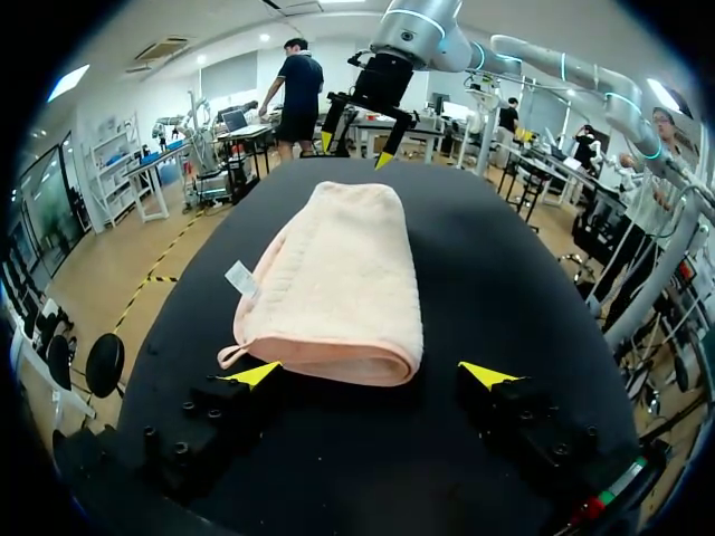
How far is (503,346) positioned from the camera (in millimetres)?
231

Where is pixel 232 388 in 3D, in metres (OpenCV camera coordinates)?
(-0.050, 0.042, 0.071)

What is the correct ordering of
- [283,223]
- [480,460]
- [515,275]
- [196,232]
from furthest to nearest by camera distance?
[196,232] > [283,223] > [515,275] > [480,460]

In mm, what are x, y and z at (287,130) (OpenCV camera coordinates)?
(-620, -1147, 1521)

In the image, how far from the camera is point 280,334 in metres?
0.165

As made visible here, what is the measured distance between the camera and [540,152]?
2636 millimetres

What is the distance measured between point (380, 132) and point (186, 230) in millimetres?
1800

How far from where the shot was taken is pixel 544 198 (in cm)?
272.4

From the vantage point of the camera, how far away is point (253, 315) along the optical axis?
0.194 metres

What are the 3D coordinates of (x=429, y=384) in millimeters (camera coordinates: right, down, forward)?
(59, 102, 201)

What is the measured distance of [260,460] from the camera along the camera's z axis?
0.136 metres

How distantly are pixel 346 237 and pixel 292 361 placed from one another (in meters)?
0.175

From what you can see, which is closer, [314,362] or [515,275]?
[314,362]

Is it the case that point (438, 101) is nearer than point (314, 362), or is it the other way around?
point (314, 362)

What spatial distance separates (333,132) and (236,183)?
2130mm

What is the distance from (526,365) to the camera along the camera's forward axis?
0.691 feet

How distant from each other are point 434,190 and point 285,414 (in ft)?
1.811

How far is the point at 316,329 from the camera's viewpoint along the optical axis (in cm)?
17.3

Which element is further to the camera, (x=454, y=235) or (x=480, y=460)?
(x=454, y=235)

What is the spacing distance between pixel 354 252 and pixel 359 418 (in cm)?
17.9

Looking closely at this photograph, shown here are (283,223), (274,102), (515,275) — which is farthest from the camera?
(274,102)

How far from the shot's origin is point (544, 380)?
0.638 ft

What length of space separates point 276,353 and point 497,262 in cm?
34.3
